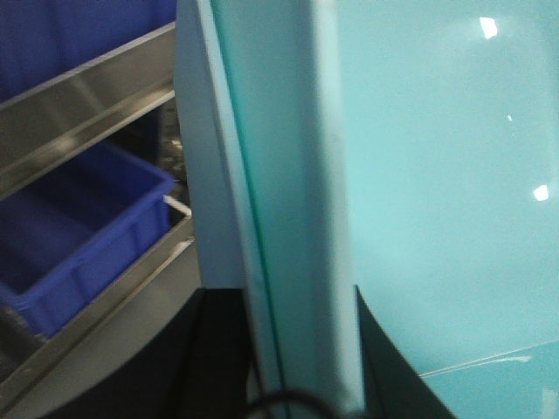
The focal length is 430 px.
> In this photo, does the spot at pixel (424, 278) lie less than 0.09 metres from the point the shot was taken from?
Nope.
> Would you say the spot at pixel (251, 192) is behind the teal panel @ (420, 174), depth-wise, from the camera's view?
Nope.
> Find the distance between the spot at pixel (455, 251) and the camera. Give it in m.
Maybe 0.216 metres.
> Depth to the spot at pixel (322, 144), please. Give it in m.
0.068 metres, roughly.
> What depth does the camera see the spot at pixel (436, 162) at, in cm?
Maybe 21.4 centimetres.
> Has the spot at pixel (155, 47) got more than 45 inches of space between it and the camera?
Nope.
